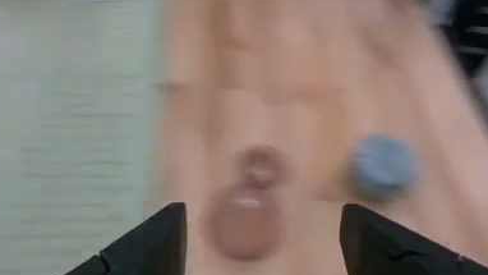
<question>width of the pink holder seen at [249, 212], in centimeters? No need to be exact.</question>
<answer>6 cm</answer>
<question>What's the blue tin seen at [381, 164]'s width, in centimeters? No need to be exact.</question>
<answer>6 cm</answer>
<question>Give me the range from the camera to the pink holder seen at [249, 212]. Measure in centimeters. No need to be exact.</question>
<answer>38 cm</answer>
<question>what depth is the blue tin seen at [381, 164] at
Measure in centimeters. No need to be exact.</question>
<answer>38 cm</answer>
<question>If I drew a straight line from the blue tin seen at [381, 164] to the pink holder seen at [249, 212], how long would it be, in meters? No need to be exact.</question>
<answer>0.13 m</answer>
